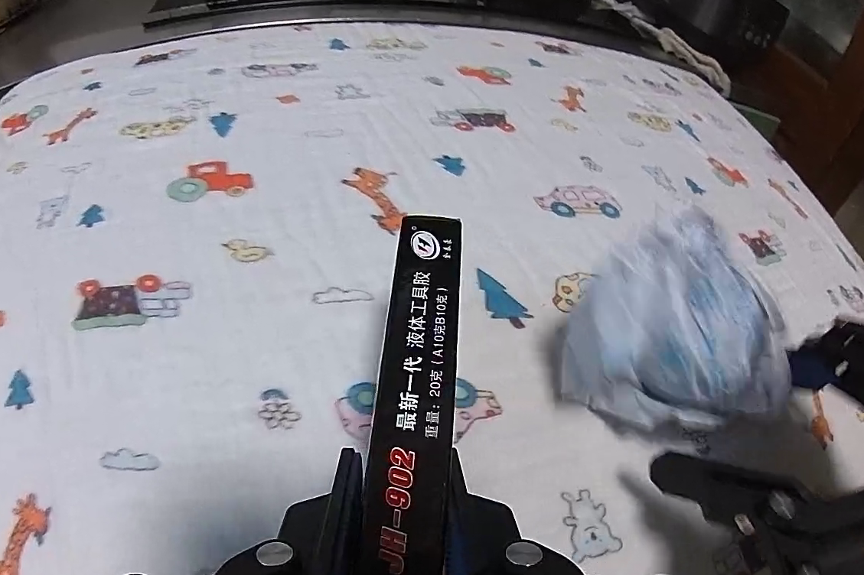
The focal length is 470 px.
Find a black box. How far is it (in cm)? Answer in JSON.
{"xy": [414, 401], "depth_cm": 10.7}
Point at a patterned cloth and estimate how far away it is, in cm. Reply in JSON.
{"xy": [127, 232], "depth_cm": 19.7}
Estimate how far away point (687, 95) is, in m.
0.388
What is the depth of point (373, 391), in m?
0.167
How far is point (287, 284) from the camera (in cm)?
18.8
